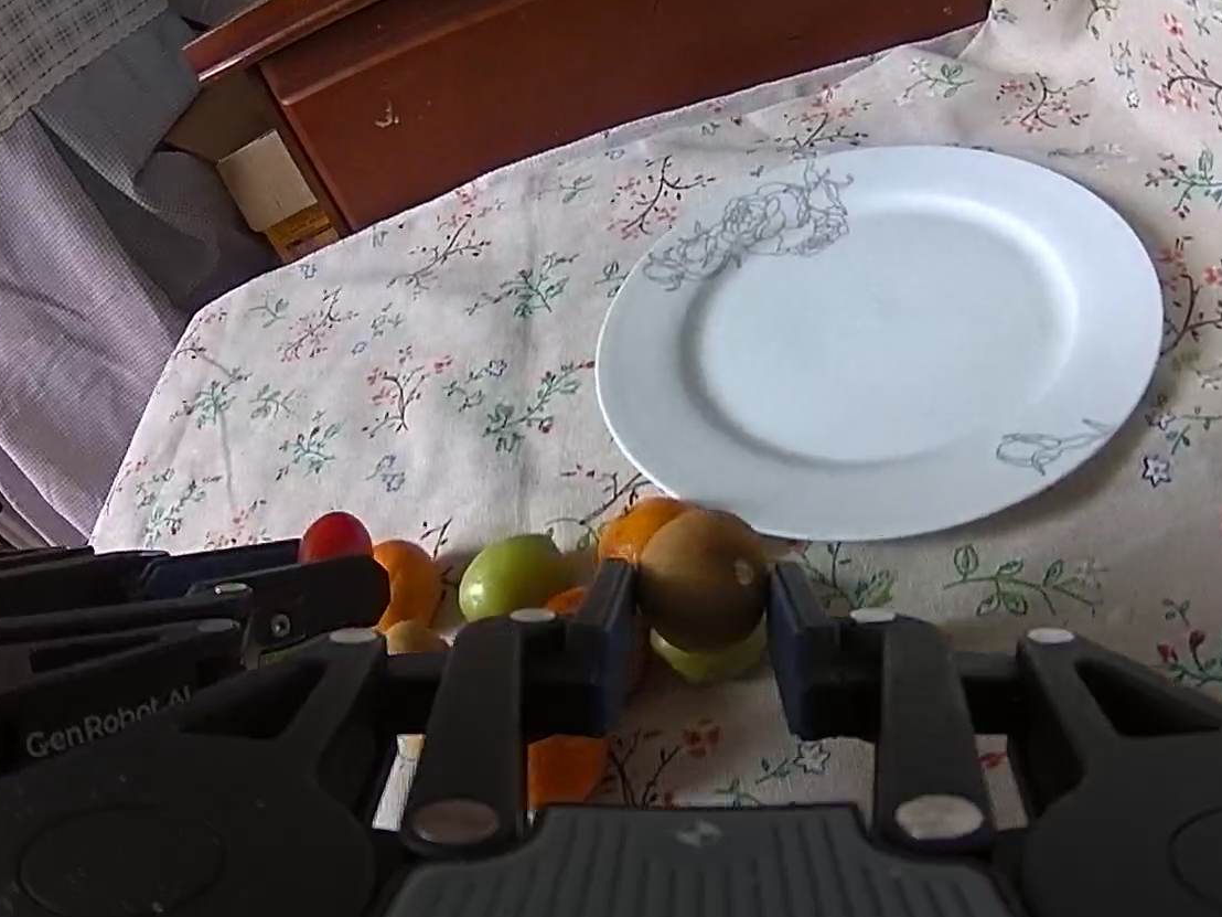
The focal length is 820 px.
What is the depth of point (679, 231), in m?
0.348
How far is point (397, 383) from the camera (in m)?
0.360
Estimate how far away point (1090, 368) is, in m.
0.238
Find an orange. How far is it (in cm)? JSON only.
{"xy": [416, 578], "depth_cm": 25.0}
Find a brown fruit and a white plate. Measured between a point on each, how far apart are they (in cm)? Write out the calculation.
Brown fruit: pixel (704, 568), depth ~ 13.7 cm
White plate: pixel (869, 344), depth ~ 28.4 cm
Offset in the image plane ~ 7.5 cm
Depth offset = 28.4 - 13.7 = 14.7 cm
Straight-line distance = sqrt(offset in the image plane**2 + depth offset**2) = sqrt(7.5**2 + 14.7**2) = 16.5 cm
